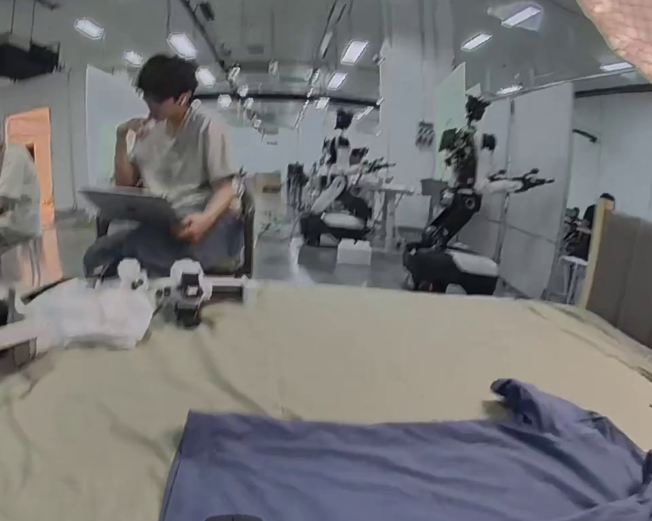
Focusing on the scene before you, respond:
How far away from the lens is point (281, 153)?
7118mm

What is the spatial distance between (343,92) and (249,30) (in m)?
2.15

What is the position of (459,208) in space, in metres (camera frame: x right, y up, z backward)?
(0.987, 0.411, -2.796)

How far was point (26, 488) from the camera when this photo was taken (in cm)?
24.3

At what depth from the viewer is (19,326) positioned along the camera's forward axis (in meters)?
0.45

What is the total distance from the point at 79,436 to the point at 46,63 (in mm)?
7636

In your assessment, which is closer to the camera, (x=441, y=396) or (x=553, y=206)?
(x=441, y=396)

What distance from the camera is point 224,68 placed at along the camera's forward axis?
7.04 m

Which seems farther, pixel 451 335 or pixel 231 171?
pixel 231 171

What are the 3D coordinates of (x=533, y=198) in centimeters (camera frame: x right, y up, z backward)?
(176.3, 59.0, -302.9)

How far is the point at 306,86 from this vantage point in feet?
23.75

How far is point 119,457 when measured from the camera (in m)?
0.32

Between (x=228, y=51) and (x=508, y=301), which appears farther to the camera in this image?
(x=228, y=51)

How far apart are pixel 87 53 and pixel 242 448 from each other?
8029 millimetres

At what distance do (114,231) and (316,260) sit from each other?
247.9cm

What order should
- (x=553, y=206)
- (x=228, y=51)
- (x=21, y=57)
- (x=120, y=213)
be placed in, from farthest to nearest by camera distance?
(x=228, y=51)
(x=21, y=57)
(x=553, y=206)
(x=120, y=213)

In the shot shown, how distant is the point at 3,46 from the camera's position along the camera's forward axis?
160.69 inches

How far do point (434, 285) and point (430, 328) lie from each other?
1981 millimetres

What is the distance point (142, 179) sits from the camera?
57.95 inches

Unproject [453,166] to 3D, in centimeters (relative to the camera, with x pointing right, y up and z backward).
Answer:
(98.5, 73.9, -286.7)

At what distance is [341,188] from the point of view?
4.30m

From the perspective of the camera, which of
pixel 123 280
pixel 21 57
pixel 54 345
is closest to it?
pixel 54 345

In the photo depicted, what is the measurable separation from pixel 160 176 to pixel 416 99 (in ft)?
17.39
